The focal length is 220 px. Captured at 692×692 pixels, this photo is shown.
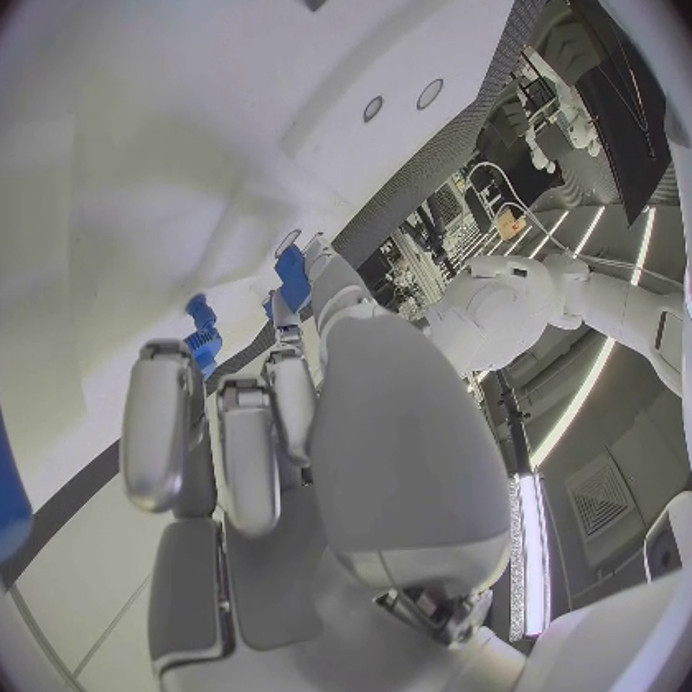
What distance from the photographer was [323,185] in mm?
125

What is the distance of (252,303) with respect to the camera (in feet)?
0.673

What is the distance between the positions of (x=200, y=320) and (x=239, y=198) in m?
0.068

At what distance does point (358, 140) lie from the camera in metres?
0.106

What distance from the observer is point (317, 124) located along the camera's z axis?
7.7cm

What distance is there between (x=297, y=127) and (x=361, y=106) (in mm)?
35

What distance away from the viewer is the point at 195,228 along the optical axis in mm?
73

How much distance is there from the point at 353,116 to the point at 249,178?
0.055 m

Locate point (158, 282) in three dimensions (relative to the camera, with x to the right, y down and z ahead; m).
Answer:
(-0.081, -0.023, 0.076)

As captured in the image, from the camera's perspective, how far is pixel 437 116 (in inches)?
5.10

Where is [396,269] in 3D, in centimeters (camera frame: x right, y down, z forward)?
(45.5, -55.5, 195.5)

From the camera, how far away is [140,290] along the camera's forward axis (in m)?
0.068

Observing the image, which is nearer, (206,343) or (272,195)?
(272,195)

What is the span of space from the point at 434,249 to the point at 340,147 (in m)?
0.707

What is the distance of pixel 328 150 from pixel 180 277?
3.50 inches

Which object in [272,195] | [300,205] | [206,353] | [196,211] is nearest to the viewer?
[196,211]

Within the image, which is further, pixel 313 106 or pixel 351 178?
pixel 351 178

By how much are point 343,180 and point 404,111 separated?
0.054 m

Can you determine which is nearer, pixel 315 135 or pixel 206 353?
pixel 315 135

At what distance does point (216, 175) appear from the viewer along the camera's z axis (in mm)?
63

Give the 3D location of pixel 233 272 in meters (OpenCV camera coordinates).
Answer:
(-0.071, -0.037, 0.127)

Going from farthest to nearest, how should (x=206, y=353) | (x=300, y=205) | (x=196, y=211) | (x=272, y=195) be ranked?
(x=206, y=353), (x=300, y=205), (x=272, y=195), (x=196, y=211)

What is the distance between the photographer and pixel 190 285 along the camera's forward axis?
9.9cm
